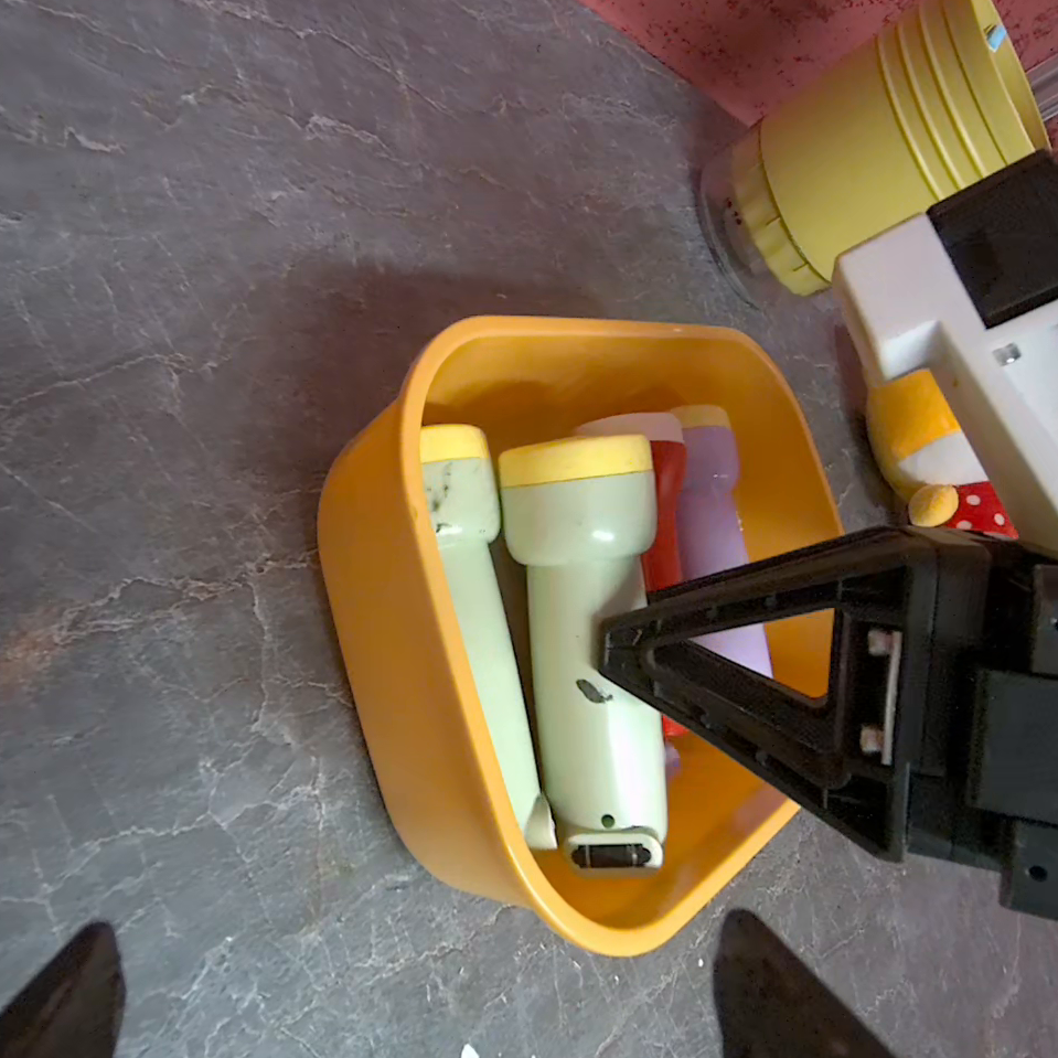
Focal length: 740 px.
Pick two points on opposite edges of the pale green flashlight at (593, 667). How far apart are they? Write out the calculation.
Real span ≈ 11.9 cm
Opposite edges: (572, 438), (612, 873)
Span in pixels = √((612 - 572)² + (873 - 438)²) = 437 px
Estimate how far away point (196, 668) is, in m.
0.201
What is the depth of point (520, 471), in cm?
22.0
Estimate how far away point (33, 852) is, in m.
0.168
